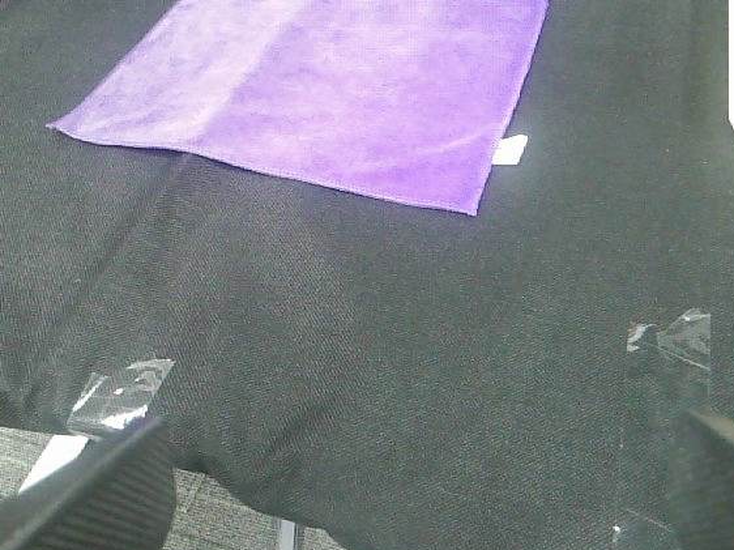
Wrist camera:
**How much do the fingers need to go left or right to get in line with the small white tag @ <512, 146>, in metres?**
Right by 0.075 m

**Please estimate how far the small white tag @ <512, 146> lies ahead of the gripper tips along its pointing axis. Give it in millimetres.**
368 mm

